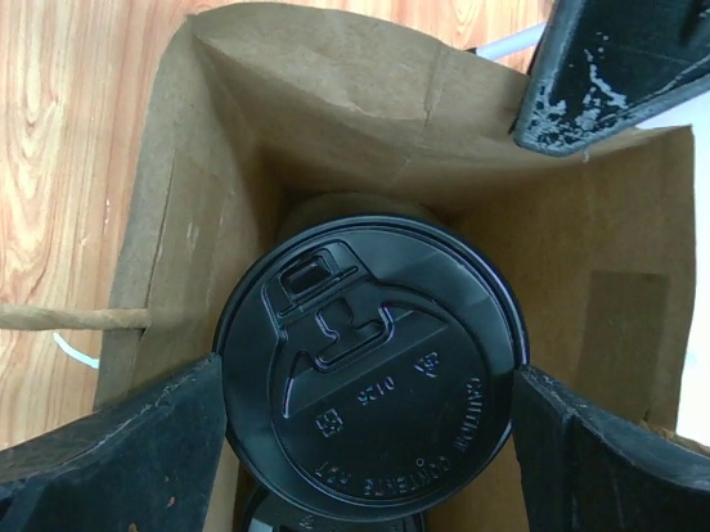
Q: What gripper opening do I need for the black lid at (x=371, y=346)?
A: Maybe 3.0in.
